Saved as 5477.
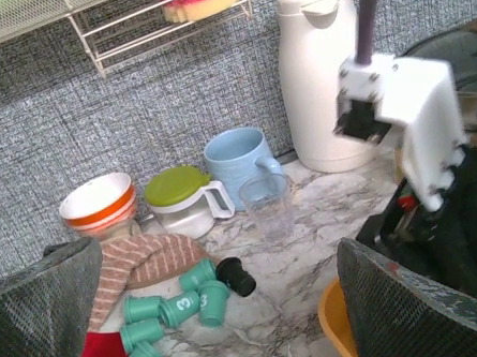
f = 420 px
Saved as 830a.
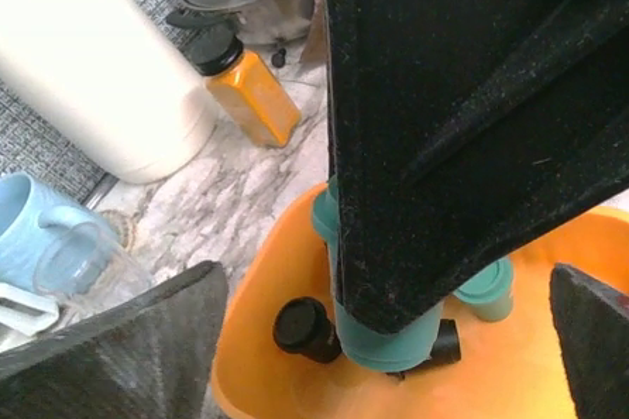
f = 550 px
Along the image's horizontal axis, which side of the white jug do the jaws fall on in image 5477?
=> left
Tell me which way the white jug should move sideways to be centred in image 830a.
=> right
